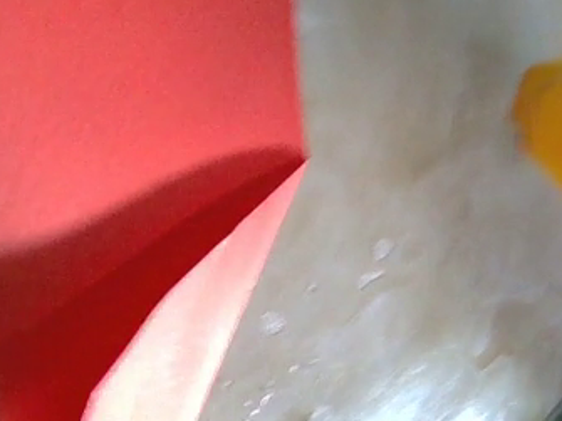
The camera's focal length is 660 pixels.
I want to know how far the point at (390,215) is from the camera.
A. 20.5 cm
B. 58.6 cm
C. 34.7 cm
A
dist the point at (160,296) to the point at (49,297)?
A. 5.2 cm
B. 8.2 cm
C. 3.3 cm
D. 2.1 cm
D
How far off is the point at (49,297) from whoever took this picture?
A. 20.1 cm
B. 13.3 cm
B
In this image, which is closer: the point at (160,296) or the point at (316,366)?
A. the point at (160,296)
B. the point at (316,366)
A
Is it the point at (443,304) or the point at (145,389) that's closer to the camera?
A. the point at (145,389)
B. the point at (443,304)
A
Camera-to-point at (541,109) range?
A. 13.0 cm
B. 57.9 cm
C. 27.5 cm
A
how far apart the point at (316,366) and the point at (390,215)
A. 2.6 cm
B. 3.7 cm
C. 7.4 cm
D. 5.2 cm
D
